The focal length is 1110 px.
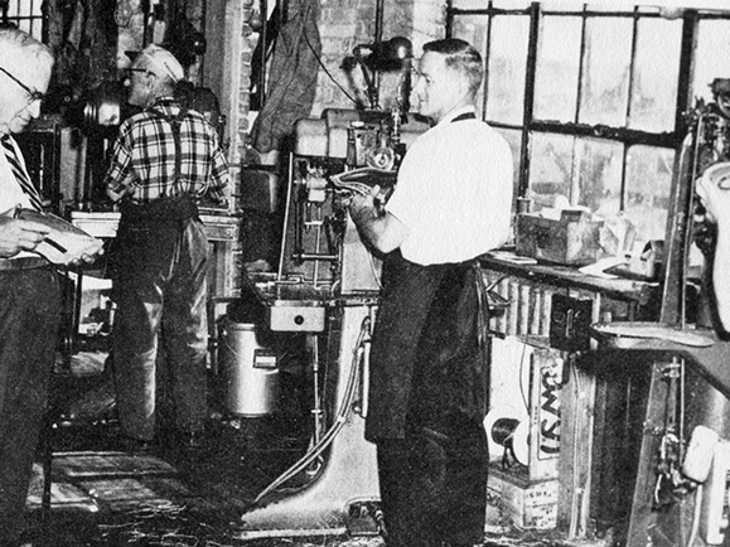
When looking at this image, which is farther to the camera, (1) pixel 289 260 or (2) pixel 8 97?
(1) pixel 289 260

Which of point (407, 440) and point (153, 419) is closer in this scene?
point (407, 440)

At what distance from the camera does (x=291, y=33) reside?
6395mm

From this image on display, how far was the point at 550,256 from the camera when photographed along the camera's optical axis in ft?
16.0

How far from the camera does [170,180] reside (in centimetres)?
539

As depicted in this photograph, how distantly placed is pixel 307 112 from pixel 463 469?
123 inches

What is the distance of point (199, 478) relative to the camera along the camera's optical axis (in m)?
5.08

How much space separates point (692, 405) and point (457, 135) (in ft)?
3.95

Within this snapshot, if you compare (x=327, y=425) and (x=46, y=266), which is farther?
(x=327, y=425)

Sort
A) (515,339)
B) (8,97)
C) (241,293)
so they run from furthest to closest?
(241,293) > (515,339) > (8,97)

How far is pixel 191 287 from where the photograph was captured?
5.54 metres

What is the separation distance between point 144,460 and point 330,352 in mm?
1401

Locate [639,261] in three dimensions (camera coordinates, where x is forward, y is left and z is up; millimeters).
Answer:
(4482, -1111, 48)

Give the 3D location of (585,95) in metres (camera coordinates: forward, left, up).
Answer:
(5.15, -1.02, 0.83)

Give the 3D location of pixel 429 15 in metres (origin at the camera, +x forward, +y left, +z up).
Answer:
(6.32, -0.37, 1.47)

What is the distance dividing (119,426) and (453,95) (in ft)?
9.46

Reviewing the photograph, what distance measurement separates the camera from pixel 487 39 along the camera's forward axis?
595cm

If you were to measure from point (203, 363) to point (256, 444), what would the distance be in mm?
494

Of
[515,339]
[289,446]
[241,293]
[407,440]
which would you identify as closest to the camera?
[407,440]

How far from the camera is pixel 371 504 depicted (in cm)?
466

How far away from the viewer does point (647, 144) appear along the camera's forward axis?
186 inches

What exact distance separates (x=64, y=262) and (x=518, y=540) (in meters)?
2.19

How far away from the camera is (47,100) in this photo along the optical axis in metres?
7.05
